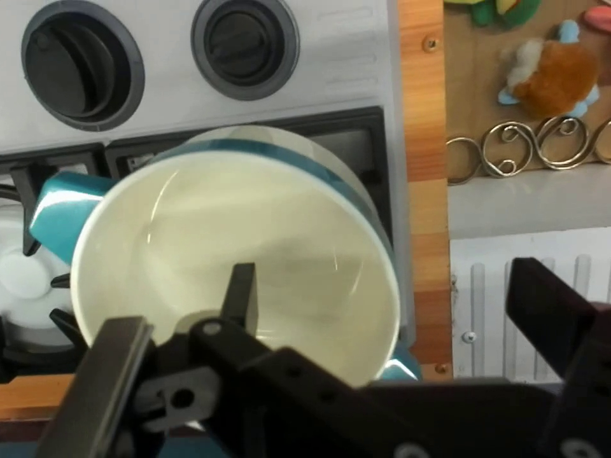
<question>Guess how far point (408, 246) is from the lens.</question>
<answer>10.0 in</answer>
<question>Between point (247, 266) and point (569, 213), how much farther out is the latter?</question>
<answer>4.8 in</answer>
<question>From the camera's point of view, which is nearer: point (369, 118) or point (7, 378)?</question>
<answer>Point (369, 118)</answer>
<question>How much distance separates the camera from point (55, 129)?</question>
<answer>9.4 in</answer>
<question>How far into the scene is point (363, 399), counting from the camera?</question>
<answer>3.2 in</answer>
